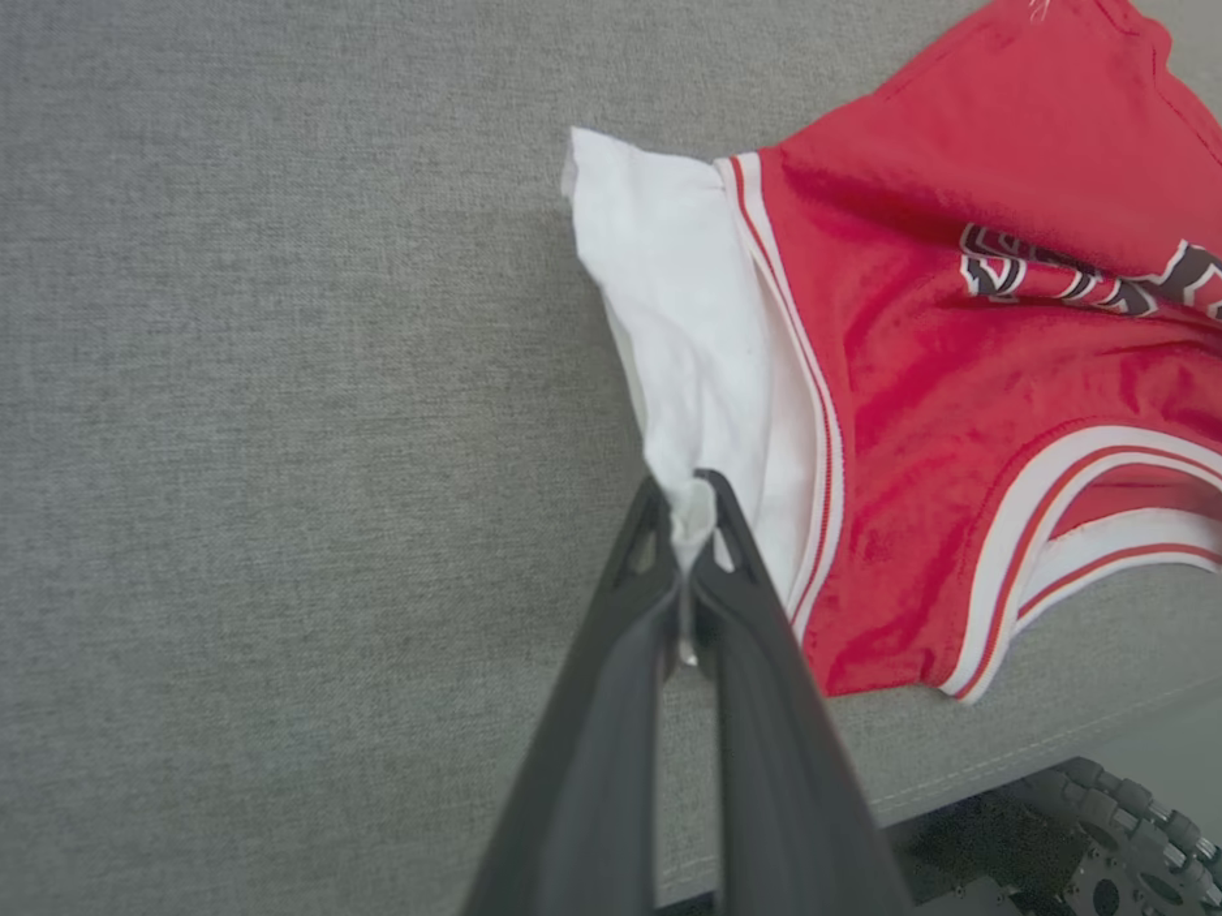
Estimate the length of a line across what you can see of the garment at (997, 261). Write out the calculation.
Physical size ≈ 21.6 cm
Endpoints: (927, 50), (1102, 577)
Size in pixels = sqrt((1102 - 927)^2 + (577 - 50)^2) = 555 px
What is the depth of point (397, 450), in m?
0.166
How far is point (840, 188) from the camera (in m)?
0.205
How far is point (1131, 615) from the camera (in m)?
0.244
